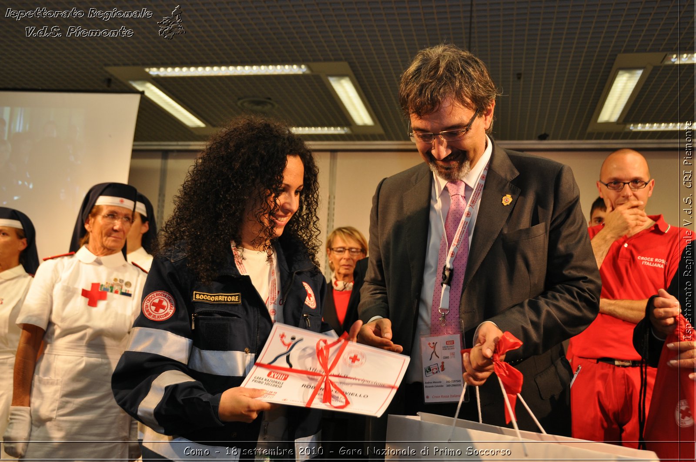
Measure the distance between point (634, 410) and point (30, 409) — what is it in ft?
10.2

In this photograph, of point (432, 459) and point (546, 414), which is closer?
point (432, 459)

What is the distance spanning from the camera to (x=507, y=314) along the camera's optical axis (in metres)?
1.63

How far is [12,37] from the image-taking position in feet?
16.5

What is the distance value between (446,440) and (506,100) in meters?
5.02

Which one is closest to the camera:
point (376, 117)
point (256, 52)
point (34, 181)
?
point (34, 181)

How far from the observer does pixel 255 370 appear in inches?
54.8

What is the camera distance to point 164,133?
24.2ft

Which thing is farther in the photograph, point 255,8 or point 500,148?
point 255,8

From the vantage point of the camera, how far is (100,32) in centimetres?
482

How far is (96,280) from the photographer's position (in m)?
3.37

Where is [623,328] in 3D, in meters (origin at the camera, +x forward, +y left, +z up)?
(2.84, -1.39, -0.49)

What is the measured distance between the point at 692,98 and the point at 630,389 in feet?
13.0

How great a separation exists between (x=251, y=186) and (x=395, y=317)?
0.65 metres

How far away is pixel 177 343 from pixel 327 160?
303 centimetres

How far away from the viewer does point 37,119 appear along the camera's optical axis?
4562 mm

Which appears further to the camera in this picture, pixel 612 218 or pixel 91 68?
pixel 91 68

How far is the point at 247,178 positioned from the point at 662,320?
1.35 metres

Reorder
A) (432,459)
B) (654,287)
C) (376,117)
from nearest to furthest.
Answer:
(432,459) < (654,287) < (376,117)

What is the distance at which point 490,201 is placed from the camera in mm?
1857

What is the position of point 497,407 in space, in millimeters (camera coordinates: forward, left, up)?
(1714, -456, -537)

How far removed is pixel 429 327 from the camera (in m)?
1.84

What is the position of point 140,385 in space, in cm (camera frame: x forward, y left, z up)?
(149, 55, -41)
